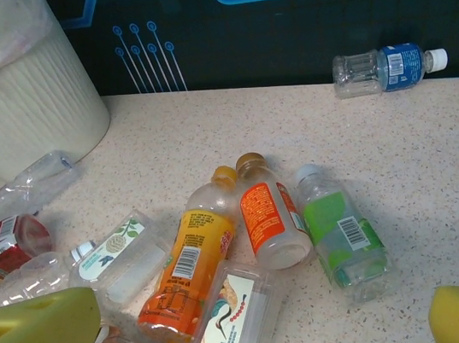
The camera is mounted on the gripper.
With the origin at the green-label bottle @ <342, 232> and x increasing to the right in the image, is the yellow-orange bottle @ <192, 258>'s x coordinate positive or negative? Answer in JSON.
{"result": "negative"}
Looking from the camera, on which side of the green-label bottle @ <342, 232> would you fail to find the orange-label bottle @ <269, 215>, right or left? Answer in JSON.
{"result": "right"}
Would sliding the orange-label bottle @ <269, 215> leftward in the image start closing the horizontal gap to the yellow-orange bottle @ <192, 258>? Answer in JSON.
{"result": "yes"}
